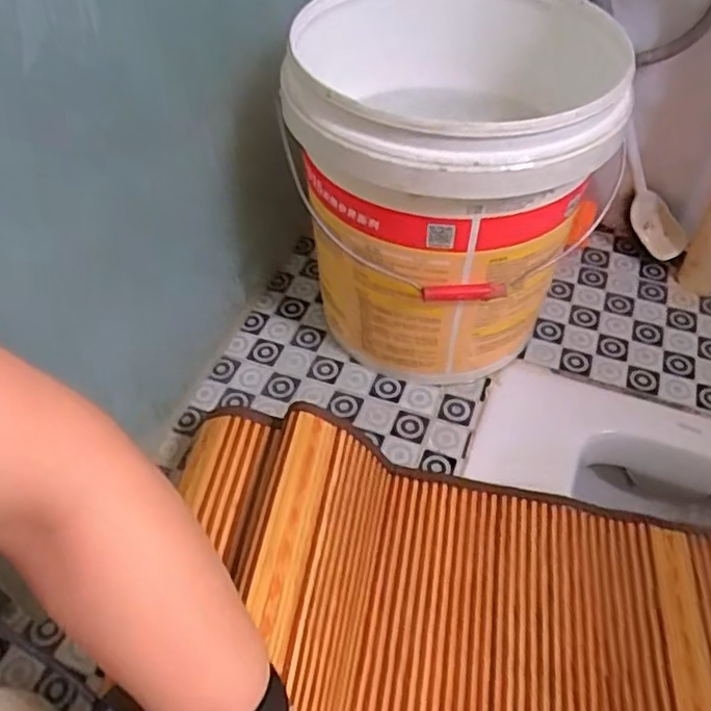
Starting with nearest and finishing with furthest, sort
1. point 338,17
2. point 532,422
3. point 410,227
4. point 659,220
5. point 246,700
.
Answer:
point 246,700 < point 410,227 < point 338,17 < point 532,422 < point 659,220

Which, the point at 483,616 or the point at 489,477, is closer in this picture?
the point at 483,616

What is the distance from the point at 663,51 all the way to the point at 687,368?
1.123 feet

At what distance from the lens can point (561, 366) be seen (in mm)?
742

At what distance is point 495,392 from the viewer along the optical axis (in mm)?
722

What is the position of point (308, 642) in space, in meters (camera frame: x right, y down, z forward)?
(-0.035, 0.215, 0.502)

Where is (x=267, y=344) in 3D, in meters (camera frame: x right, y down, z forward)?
(-0.101, -0.013, 0.763)

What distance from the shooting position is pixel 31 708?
1.636ft

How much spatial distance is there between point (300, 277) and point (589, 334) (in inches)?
14.14

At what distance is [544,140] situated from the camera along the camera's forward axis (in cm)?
47.8

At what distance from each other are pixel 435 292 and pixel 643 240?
360 mm

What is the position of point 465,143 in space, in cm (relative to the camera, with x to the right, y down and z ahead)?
(8.0, -15.4, 47.4)

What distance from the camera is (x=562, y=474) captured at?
65.7cm

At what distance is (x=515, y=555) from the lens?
0.606 meters

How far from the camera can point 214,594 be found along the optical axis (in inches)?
12.54

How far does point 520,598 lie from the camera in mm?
584

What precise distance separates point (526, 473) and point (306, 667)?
0.285 meters

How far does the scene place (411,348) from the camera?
0.679 m

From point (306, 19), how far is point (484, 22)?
18.2cm

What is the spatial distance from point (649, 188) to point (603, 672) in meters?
0.551

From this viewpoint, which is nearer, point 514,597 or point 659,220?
point 514,597

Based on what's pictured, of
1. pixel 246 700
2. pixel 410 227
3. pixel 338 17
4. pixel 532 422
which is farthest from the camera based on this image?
pixel 532 422
